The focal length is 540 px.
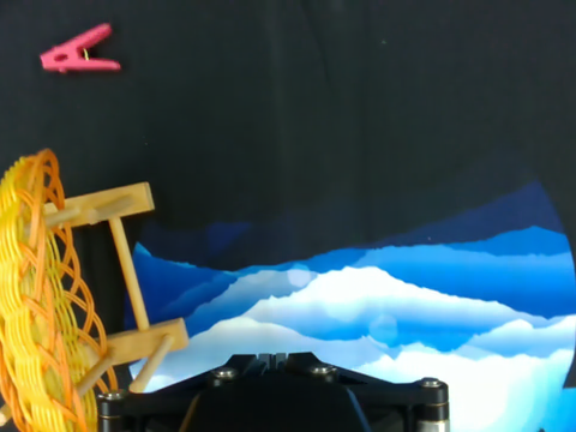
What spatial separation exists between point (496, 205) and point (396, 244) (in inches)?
3.24

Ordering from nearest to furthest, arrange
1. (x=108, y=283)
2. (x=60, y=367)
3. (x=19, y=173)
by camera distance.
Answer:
1. (x=60, y=367)
2. (x=19, y=173)
3. (x=108, y=283)

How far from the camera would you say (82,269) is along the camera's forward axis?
0.431 m

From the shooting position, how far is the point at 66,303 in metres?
0.409

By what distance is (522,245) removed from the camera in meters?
0.431

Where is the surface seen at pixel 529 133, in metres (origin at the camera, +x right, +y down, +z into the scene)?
(0.185, -0.063, 0.422)

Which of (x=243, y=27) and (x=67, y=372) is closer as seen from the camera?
(x=67, y=372)

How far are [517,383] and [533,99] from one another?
22.6 cm

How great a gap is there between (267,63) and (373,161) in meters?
0.111

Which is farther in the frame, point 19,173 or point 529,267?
point 529,267

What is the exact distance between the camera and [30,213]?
300 mm

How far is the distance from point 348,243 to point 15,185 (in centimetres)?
24.0

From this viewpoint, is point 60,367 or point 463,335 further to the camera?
point 463,335

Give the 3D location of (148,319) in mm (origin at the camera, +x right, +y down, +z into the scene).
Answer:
(-113, 84, 434)

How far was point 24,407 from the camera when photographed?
0.302 m

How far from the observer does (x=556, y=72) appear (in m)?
0.417

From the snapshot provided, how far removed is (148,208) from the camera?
0.412m

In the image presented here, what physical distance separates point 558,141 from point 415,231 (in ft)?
0.418

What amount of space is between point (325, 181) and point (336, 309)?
103 millimetres

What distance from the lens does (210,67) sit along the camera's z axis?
412 mm

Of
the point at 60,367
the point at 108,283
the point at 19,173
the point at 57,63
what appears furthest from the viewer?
the point at 108,283

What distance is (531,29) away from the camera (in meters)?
0.413

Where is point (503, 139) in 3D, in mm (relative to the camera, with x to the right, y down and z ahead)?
(165, -58, 422)
